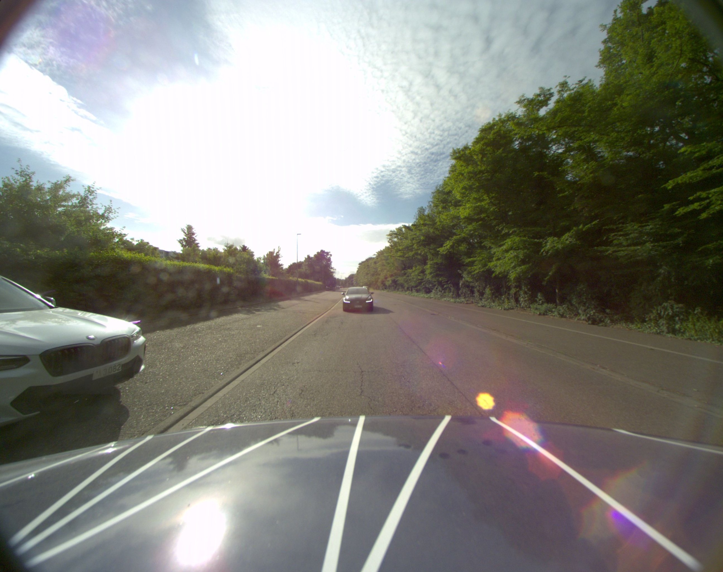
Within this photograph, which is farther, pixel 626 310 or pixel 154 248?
pixel 154 248

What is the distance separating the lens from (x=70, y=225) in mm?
9299

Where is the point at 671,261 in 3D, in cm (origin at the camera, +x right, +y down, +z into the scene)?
(993, -88, 818)

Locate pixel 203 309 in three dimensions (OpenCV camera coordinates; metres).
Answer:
(-8.83, 1.16, 14.07)

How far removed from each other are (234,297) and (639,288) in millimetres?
22663

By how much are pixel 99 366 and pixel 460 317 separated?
38.8 feet

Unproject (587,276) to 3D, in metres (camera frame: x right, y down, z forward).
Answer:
(10.15, -0.57, 11.47)

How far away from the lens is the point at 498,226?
53.4 ft

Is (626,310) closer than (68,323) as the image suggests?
No

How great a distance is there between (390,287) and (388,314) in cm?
5171

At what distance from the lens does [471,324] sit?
1041 cm

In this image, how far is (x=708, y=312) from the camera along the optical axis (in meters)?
8.12

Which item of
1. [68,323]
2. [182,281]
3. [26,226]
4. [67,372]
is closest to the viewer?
[67,372]

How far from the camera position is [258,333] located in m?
8.57

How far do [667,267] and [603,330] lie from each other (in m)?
2.93

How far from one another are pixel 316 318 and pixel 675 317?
12.7m

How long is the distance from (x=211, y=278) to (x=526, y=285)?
18.2 m

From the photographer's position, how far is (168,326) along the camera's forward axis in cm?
936

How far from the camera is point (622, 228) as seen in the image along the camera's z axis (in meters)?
10.6

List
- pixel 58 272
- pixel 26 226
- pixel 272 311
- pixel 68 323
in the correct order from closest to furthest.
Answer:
pixel 68 323 < pixel 58 272 < pixel 26 226 < pixel 272 311

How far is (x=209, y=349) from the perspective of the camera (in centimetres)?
642

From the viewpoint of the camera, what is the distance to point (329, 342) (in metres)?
7.43
